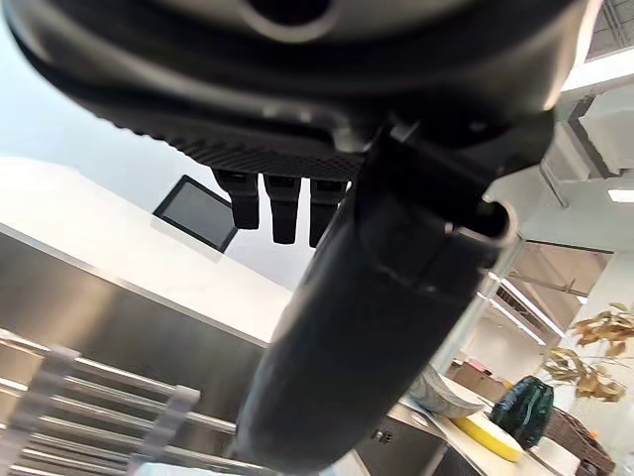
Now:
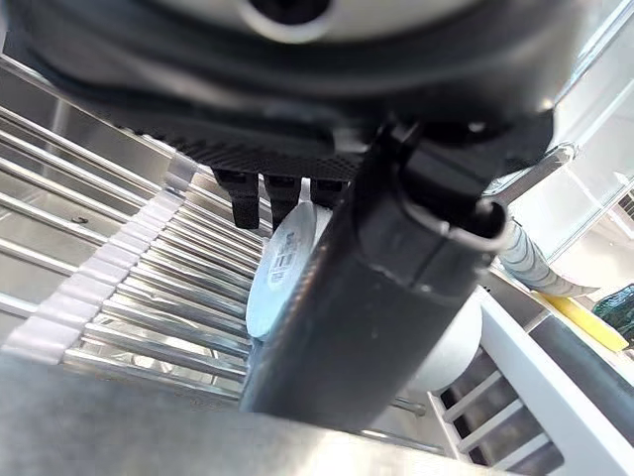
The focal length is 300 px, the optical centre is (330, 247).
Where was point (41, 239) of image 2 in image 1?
out of view
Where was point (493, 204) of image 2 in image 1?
on the gripper
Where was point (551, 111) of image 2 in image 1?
on the gripper
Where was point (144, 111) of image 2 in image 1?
on the gripper
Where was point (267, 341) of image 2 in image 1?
on the gripper
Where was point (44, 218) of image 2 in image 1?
out of view
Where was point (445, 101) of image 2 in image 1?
on the gripper
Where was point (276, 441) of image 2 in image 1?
out of view
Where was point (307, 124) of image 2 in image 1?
on the gripper
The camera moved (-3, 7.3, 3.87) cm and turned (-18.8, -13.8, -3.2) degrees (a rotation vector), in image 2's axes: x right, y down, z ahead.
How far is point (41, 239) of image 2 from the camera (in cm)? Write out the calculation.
Match in image 1: out of view, so can't triangulate
Depth ≈ 15.2 cm
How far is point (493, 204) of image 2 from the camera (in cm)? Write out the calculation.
Match in image 1: it moves with the camera, so can't triangulate
Depth ≈ 5.7 cm
